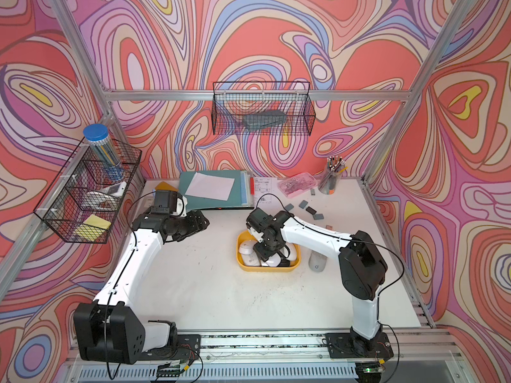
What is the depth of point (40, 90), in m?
0.65
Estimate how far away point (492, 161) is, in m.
0.63
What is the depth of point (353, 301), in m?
0.58
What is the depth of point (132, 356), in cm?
42.2
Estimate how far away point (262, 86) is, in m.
0.92
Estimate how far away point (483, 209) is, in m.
0.65
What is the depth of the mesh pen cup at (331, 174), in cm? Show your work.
Edges: (325, 194), (337, 155)
Physical size ≈ 19.4 cm
Size in pixels = sqrt((337 - 325)^2 + (194 - 155)^2) = 41 px
Focal length ≈ 230 px
Distance from the camera = focal length * physical size / size in pixels = 230 * 19.4 / 41 = 108.8 cm
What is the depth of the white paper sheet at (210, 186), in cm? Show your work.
Edges: (189, 183), (231, 190)
Physical size ≈ 21.5 cm
Size in pixels = sqrt((231 - 189)^2 + (190 - 183)^2) = 43 px
Distance from the camera = focal length * physical size / size in pixels = 230 * 21.5 / 43 = 115.0 cm
